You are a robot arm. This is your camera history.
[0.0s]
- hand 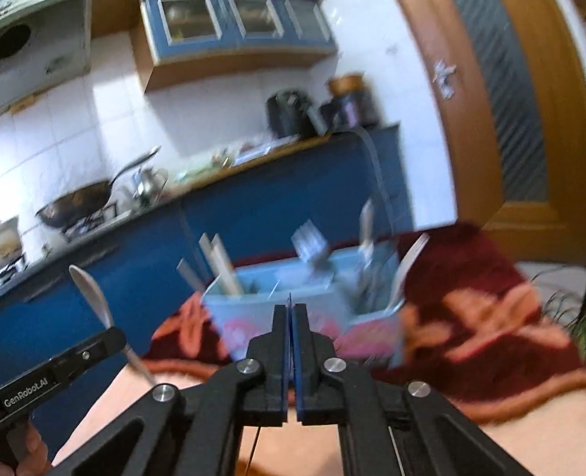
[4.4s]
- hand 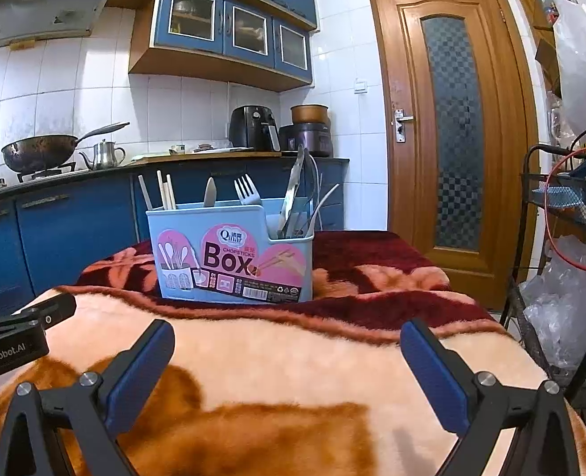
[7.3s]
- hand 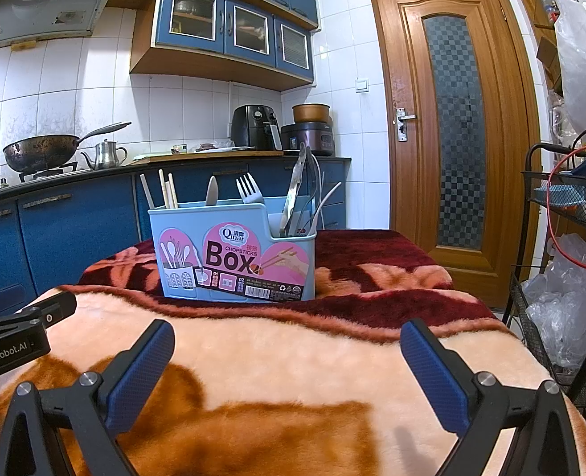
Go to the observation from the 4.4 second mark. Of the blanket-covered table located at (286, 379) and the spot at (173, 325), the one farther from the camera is the spot at (173, 325).
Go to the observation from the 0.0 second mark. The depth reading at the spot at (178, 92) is 45.0 inches.
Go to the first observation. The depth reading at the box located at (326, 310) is 8.7 inches.
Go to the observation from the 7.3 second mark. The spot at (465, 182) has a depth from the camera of 46.0 inches.
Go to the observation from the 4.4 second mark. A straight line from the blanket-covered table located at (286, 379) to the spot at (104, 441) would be 5.9 inches long.
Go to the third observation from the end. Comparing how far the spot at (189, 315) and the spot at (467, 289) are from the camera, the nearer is the spot at (467, 289).
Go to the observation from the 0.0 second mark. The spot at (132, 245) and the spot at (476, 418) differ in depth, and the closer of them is the spot at (476, 418).
